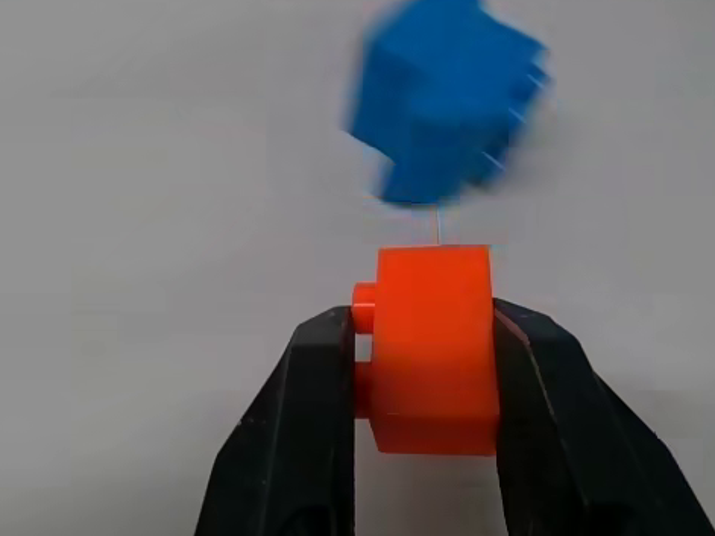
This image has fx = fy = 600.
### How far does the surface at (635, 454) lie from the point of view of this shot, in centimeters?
6.3 cm

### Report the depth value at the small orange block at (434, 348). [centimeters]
8.7 cm

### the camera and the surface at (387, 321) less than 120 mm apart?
yep

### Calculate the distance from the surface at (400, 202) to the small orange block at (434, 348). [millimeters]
84 mm

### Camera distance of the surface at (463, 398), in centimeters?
8.2 cm

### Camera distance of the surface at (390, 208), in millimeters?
164 mm

